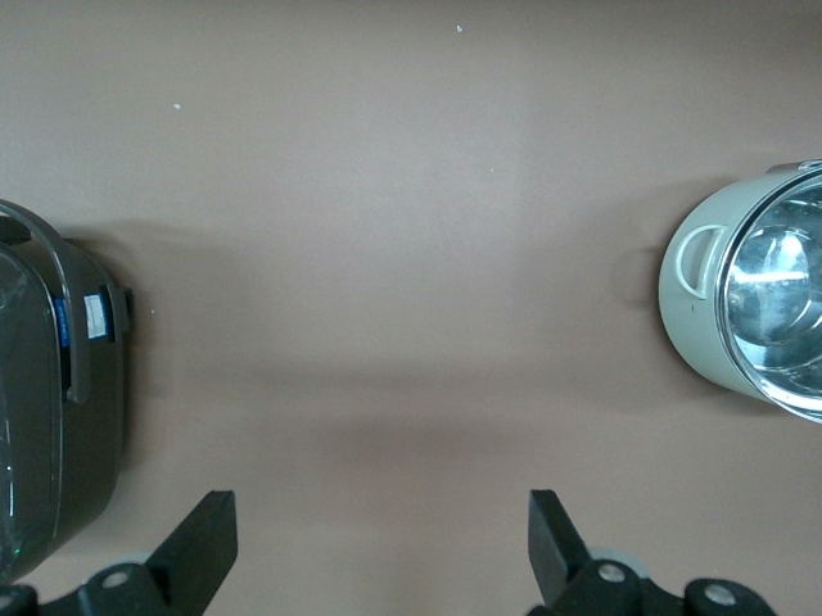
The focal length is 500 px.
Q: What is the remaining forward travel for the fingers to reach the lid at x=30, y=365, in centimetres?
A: 28.1 centimetres
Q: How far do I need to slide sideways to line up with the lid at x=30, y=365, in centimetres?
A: left by 33.8 centimetres
